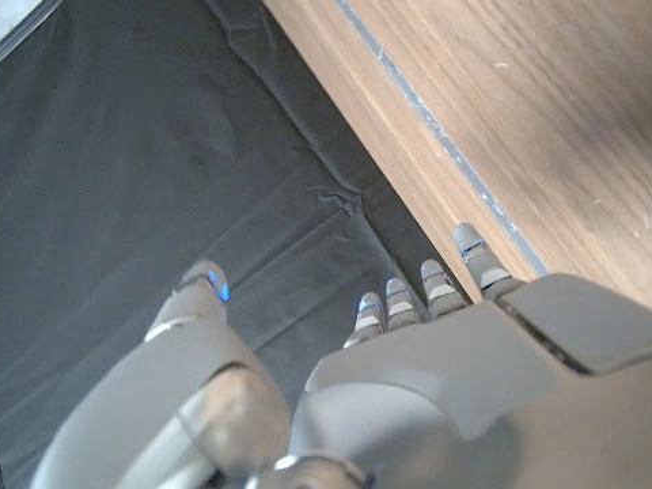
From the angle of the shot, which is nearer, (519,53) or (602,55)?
(602,55)

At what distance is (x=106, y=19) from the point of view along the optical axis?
0.697 m

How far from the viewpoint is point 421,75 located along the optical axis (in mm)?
226

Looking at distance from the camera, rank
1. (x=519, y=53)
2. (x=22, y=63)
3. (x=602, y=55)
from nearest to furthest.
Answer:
1. (x=602, y=55)
2. (x=519, y=53)
3. (x=22, y=63)

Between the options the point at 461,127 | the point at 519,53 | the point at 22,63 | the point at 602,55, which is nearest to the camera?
the point at 602,55

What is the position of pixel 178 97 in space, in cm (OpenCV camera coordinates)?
(-28.1, -26.1, 62.5)

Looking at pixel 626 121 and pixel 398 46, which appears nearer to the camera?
pixel 626 121

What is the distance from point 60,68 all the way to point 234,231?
522mm

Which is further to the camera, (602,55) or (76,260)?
(76,260)

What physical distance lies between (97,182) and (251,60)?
0.367 metres

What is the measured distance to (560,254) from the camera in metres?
0.190

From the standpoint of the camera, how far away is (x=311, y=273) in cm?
51.2

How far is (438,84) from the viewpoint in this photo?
0.214 meters

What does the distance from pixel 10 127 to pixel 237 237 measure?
555 millimetres

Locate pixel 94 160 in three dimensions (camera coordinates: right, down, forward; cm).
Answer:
(-44.4, -14.8, 63.9)

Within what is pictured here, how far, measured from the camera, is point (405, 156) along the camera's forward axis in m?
0.365

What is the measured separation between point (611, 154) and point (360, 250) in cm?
39.1

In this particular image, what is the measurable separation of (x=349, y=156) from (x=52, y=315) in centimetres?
60.1

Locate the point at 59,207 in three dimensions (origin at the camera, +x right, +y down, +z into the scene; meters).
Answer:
(-0.508, -0.064, 0.638)

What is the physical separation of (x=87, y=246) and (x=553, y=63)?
727 mm

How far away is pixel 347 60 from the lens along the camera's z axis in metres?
0.360

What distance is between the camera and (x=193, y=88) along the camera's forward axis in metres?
0.621

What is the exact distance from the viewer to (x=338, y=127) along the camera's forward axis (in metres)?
0.545
